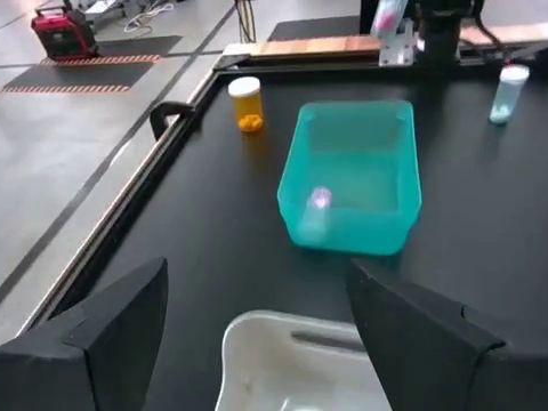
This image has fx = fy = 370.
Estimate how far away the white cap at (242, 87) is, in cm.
52.5
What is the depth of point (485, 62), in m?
0.538
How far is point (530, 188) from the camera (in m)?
0.382
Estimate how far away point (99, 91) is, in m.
2.907
